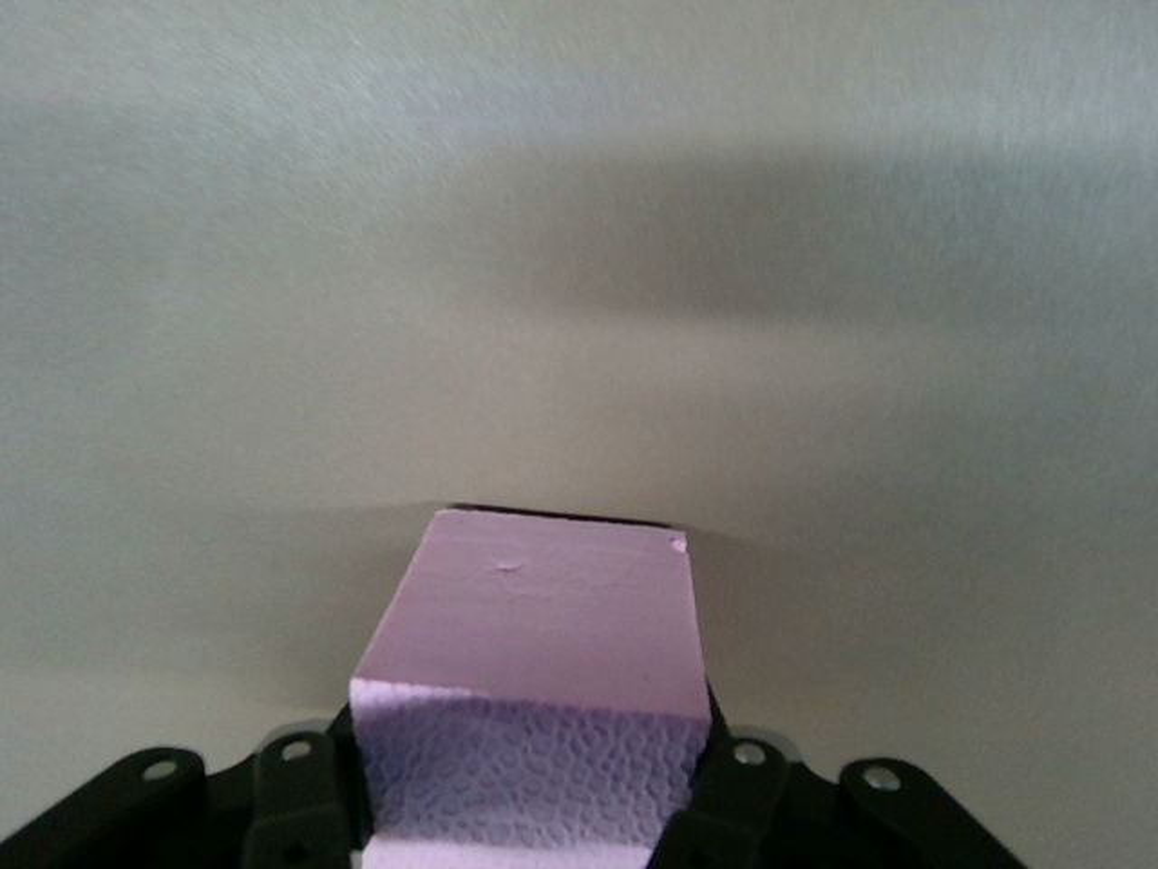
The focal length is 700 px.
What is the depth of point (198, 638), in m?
0.191
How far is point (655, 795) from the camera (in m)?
0.123
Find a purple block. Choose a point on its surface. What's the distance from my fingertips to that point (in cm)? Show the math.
Where the fingertips would meet: at (540, 707), depth ≈ 16.4 cm
Purple block: at (529, 687), depth ≈ 12.1 cm
Ahead = object depth - fingertip depth = 12.1 - 16.4 = -4.3 cm
Right of the fingertips ≈ 0.1 cm
Down from the fingertips ≈ -2.0 cm
Straight-line distance = √(ahead² + right² + down²) = √((-4.3)² + 0.1² + (-2.0)²) = 4.7 cm
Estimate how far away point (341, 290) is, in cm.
15.5
